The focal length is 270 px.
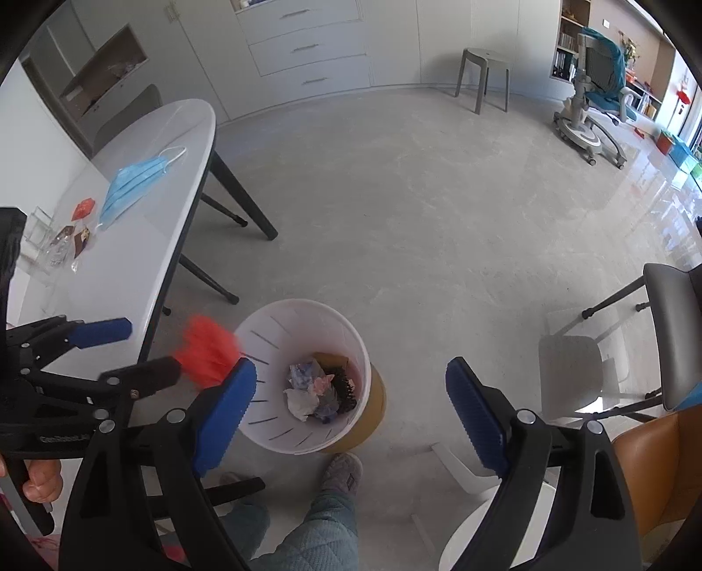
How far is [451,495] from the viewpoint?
2.176 feet

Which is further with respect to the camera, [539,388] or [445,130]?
[445,130]

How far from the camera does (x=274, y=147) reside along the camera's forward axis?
1.52m

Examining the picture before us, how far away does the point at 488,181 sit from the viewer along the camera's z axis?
3.801 feet

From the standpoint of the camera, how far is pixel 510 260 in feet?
3.18

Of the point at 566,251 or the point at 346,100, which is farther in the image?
the point at 346,100

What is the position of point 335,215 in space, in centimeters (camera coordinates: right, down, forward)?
(-6.6, -33.8, 119.4)

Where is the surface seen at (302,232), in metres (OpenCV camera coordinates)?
(-0.212, -0.255, 1.180)

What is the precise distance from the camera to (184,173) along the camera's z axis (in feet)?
1.01

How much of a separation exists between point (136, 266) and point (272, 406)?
0.38 m

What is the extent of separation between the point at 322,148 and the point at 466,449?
1622 millimetres

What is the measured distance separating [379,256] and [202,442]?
103.1 cm

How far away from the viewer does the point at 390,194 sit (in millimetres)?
1198

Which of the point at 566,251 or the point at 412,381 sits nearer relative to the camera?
the point at 412,381

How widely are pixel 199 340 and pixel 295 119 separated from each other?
1.94m

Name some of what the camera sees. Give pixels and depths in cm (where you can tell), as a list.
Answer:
- office chair (597,101)
- grey stool (483,75): 119.0 cm
- wrapper (209,349): 21.1 cm

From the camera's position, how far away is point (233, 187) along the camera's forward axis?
88.8 centimetres

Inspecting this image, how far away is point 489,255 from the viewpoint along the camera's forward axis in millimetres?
996
